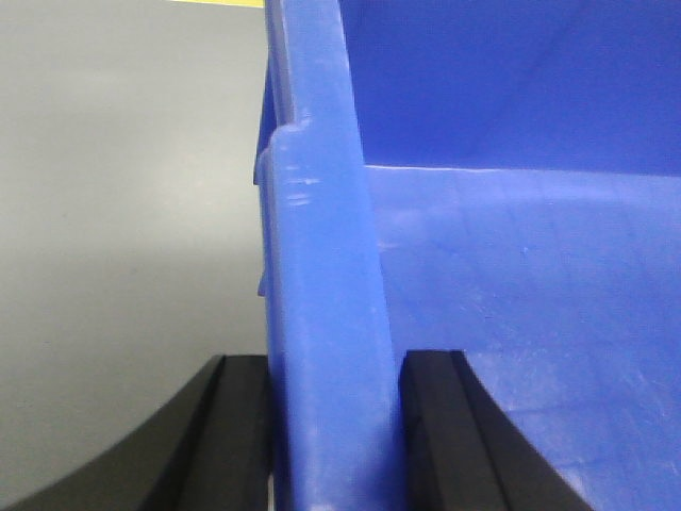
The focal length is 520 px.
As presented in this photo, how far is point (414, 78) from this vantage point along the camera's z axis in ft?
0.86

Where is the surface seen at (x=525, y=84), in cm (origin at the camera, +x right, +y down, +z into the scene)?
(10.3, -7.7, 27.7)

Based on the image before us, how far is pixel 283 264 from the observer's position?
0.324 ft

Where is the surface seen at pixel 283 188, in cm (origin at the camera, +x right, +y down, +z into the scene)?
(-0.9, -0.9, 10.5)

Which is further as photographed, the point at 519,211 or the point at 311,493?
the point at 519,211

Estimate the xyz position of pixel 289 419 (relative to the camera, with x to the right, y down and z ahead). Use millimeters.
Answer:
(-6, 31, 88)

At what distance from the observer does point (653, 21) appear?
0.25 meters

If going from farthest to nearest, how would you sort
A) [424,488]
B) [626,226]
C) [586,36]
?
1. [626,226]
2. [586,36]
3. [424,488]

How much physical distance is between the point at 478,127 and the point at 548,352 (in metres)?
0.14

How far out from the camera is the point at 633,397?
0.991ft

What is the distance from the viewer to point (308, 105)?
11.5 cm

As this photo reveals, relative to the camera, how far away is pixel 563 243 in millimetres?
339

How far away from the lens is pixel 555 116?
1.007ft

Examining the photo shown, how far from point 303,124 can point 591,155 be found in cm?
29.5

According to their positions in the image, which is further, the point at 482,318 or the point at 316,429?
the point at 482,318

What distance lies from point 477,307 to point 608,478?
0.11m

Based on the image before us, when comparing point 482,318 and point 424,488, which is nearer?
point 424,488

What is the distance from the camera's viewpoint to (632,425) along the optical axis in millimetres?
296

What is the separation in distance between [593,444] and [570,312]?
7.4 cm

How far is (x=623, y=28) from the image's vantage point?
250mm

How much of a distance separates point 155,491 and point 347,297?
0.148 feet

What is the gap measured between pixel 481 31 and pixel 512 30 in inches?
0.59

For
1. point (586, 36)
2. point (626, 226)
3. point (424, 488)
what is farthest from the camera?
point (626, 226)
